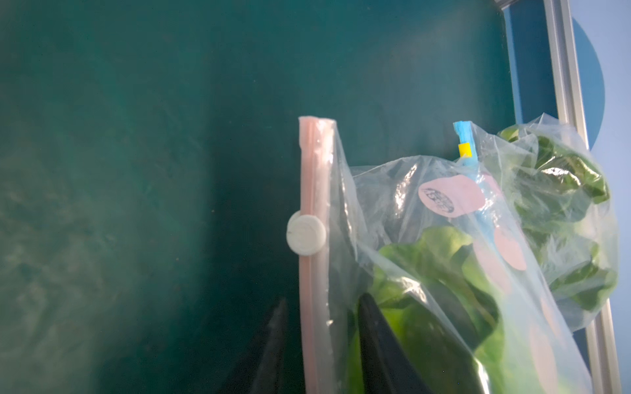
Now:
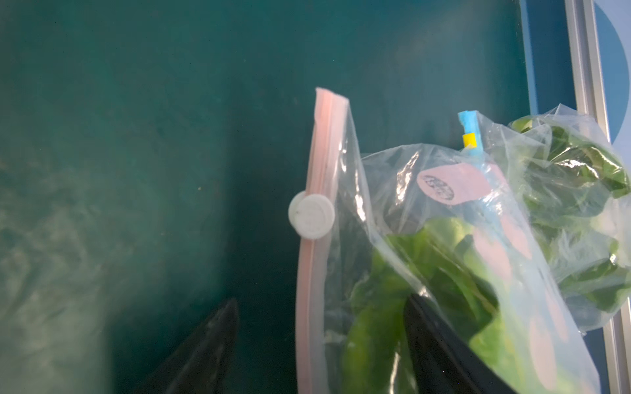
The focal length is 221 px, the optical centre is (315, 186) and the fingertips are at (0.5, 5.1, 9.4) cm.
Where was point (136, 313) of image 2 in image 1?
[152, 341]
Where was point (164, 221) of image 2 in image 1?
[179, 247]
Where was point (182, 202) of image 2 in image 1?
[197, 227]
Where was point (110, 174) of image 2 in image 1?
[126, 202]
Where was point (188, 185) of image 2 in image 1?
[201, 208]
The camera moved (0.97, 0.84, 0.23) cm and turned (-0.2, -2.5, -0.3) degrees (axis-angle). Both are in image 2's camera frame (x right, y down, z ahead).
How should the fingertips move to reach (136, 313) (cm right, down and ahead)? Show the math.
Match in image 1: (152, 341)
Lens distortion: small
Corrected for the turn = (152, 341) rotated by (0.2, 2.5, 0.3) degrees = (166, 334)
Shift in x = 166 − 136 = 30 px
Pixels from centre = 166 − 315 = -149 px
Depth = (focal length × move right − pixels from centre × move ahead) / shift = (221 × 0.97 − (-149) × 0.23) / 30 = (214.37 − (-34.27)) / 30 = 248.64 / 30 = 8.3 cm
Right of the camera ≈ -6.7 cm
Down from the camera ≈ 4.5 cm
Offset = (right, down, depth) − fingertips = (-6.7, 4.5, 8.3) − (0.5, 5.1, 9.4) = (-7.2, -0.6, -1.1) cm
Between the fingers? no
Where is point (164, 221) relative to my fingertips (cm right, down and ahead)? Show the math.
Match in image 1: (179, 247)
Lens distortion: small
Corrected for the turn = (179, 247) rotated by (0.2, 2.5, 0.3) degrees = (192, 244)
Shift in x = 192 − 164 = 28 px
Pixels from centre = 192 − 315 = -123 px
Depth = (focal length × move right − pixels from centre × move ahead) / shift = (221 × 0.97 − (-123) × 0.23) / 28 = (214.37 − (-28.29)) / 28 = 242.66 / 28 = 8.7 cm
Right of the camera = (x − centre x) × depth / focal length = (164 − 315) × 8.7 / 221 = -5.9 cm
Down from the camera = (y − centre y) × depth / focal length = (221 − 186) × 8.7 / 221 = 1.4 cm
Offset = (right, down, depth) − fingertips = (-5.9, 1.4, 8.7) − (0.5, 5.1, 9.4) = (-6.4, -3.7, -0.7) cm
Between the fingers? no
